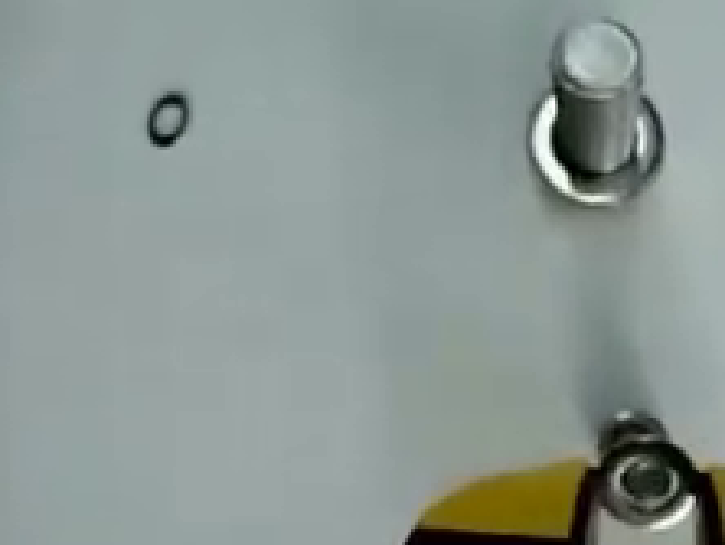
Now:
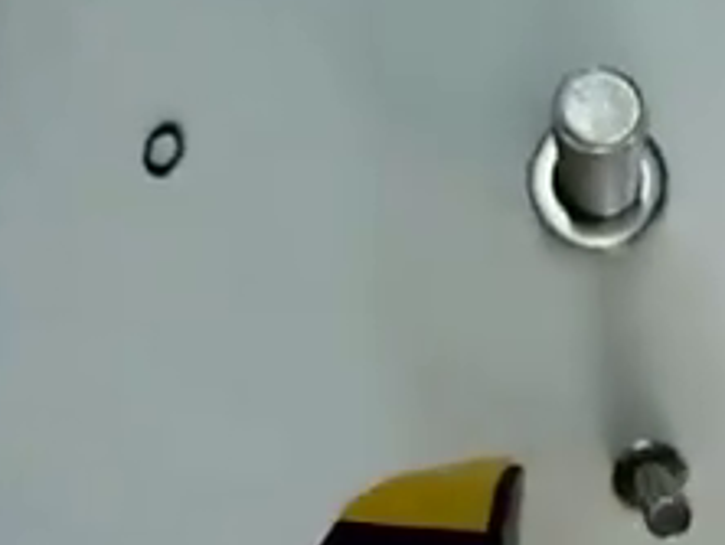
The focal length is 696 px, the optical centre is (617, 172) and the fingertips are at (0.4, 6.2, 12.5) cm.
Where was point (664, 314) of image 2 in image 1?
[659, 275]
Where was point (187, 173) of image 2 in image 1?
[191, 143]
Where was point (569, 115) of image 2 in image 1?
[570, 63]
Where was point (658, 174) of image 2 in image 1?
[653, 133]
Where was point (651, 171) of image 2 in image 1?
[647, 129]
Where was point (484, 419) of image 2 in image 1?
[480, 392]
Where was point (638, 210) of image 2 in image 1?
[634, 167]
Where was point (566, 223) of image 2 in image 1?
[564, 179]
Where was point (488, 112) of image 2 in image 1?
[484, 73]
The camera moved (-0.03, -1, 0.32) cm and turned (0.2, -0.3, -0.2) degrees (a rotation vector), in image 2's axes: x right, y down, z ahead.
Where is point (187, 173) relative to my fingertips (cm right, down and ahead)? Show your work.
Same point in image 1: (191, 143)
Lens distortion: too large to triangulate
Depth ≈ 19.3 cm
Right of the camera ≈ -13.8 cm
Down from the camera ≈ 0.0 cm
From the fingertips = (right, down, depth) - fingertips = (-13.8, 0.0, 19.3) - (0.4, 6.2, 12.5) = (-14.2, -6.2, 6.8) cm
Would the fingertips close on that exact spot? no
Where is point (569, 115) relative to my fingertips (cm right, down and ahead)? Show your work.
Same point in image 1: (570, 63)
Lens distortion: small
Without the rotation = (570, 63) rotated by (-0.2, 0.3, 0.2) degrees = (574, 65)
Disparity in y = 65 - 115 = -50 px
Pixels from centre = 65 - 172 = -107 px
Depth = (focal length · move down - pixels from centre · move ahead) / disparity = (696 · (-1) - (-107) · 0.32) / (-50) = (-696 - (-34.24)) / (-50) = -661.76 / (-50) = 13.2 cm
Right of the camera = (x - centre x) · depth / focal length = (569 - 617) · 13.2 / 696 = -0.9 cm
Down from the camera = (y - centre y) · depth / focal length = (115 - 172) · 13.2 / 696 = -1.1 cm
From the fingertips = (right, down, depth) - fingertips = (-0.9, -1.1, 13.2) - (0.4, 6.2, 12.5) = (-1.3, -7.3, 0.7) cm
Would the fingertips close on that exact spot? no
